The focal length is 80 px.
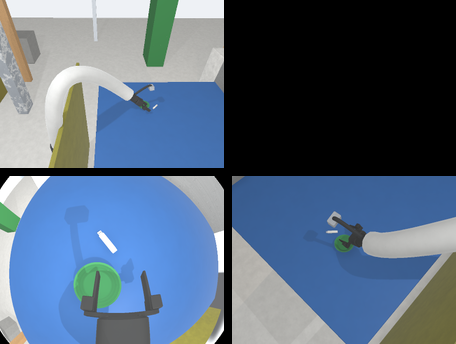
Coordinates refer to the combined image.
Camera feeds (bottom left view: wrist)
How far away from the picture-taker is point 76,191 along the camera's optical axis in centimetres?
14.2

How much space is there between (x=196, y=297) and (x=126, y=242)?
407 mm

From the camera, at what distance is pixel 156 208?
0.594 ft

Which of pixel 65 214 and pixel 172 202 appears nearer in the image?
pixel 65 214

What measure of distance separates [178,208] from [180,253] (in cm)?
21.3

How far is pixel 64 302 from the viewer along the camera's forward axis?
12.1cm

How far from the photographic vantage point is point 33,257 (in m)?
0.11

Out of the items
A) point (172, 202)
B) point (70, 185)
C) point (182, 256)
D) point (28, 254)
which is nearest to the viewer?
point (28, 254)

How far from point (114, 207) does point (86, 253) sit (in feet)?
0.38

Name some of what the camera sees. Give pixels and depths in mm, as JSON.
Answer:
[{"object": "bowl", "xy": [106, 285], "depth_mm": 135}, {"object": "plug", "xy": [107, 241], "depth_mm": 138}]

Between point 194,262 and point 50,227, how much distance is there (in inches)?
18.00

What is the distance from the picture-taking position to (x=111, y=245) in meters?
0.14

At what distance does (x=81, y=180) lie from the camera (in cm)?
14.8

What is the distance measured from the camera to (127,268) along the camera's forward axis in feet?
0.49

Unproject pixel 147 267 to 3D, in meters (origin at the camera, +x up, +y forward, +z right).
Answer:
(-0.015, 0.157, 0.073)

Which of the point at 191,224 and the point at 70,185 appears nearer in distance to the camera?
the point at 70,185

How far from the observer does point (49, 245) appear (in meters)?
0.12

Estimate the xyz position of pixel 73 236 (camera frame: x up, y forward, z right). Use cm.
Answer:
(4.3, 13.5, -7.1)
